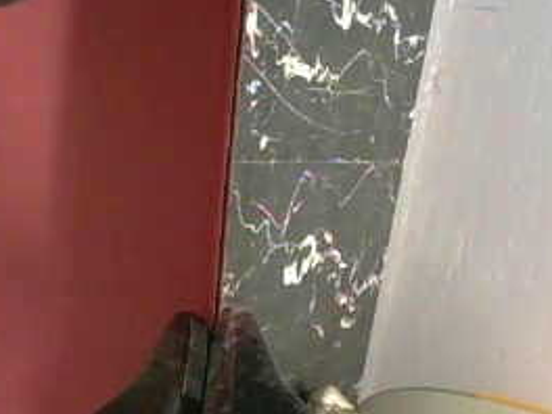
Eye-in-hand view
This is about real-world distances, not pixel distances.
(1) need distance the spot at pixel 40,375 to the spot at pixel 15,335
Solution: approximately 0.8 centimetres
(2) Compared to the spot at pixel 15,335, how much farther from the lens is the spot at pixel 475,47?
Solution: approximately 47.8 centimetres
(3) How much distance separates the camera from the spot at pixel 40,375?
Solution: approximately 15.4 centimetres
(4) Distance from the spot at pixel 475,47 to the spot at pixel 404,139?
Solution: approximately 8.5 centimetres
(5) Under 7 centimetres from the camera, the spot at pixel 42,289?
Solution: no
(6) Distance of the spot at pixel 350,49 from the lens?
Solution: approximately 46.9 centimetres
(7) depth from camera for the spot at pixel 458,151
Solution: approximately 64.0 centimetres
